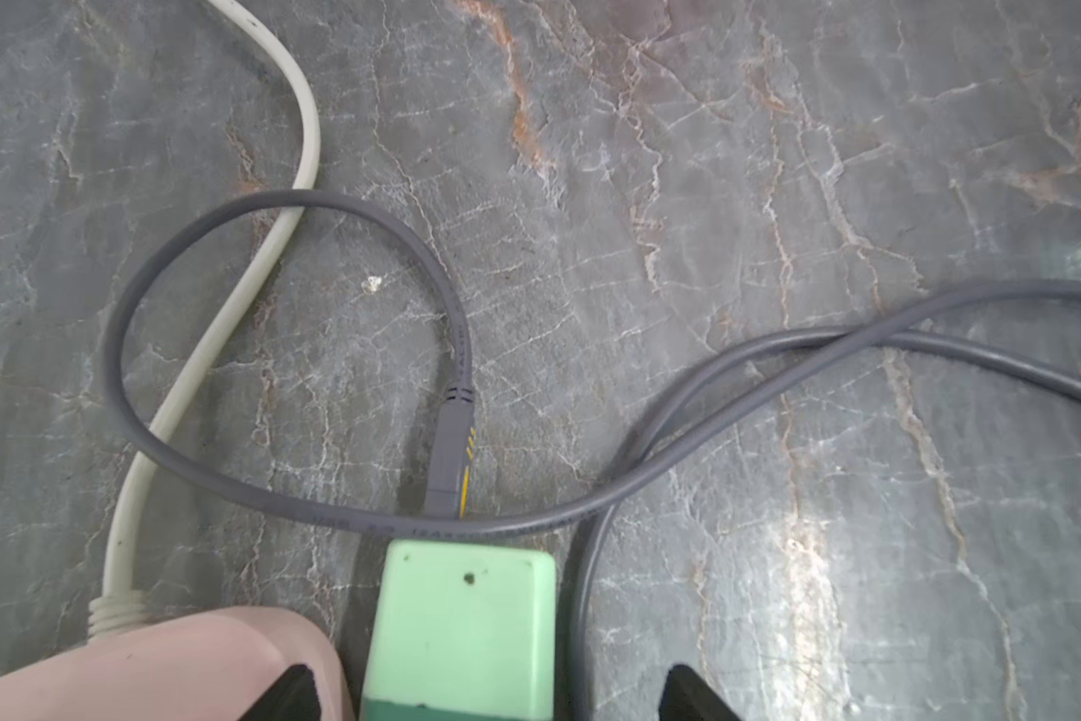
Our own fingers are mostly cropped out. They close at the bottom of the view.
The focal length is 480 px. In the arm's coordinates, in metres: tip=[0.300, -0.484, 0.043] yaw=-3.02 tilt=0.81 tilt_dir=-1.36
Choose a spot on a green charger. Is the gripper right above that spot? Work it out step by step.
Green charger: pixel (460, 633)
Spot straight below the gripper: (485, 685)
Gap right in the picture ≈ -0.005 m
Gap up in the picture ≈ 0.009 m
Picture right, in the arm's axes = (cos(yaw), sin(yaw)) = (cos(-3.02), sin(-3.02)) = (-0.993, -0.121)
Picture up, in the arm's axes = (-sin(yaw), cos(yaw)) = (0.121, -0.993)
Move = gap right × picture right + gap up × picture up = -0.005 × (-0.993, -0.121) + 0.009 × (0.121, -0.993) = (0.006, -0.008) m
New position = tip + move = (0.300, -0.484) + (0.006, -0.008) = (0.306, -0.492) m
Distance to move = √(0.006² + (-0.008)²) = 0.010 m
Lined up (within 0.02 m)? 0.010 < 0.02, so yes
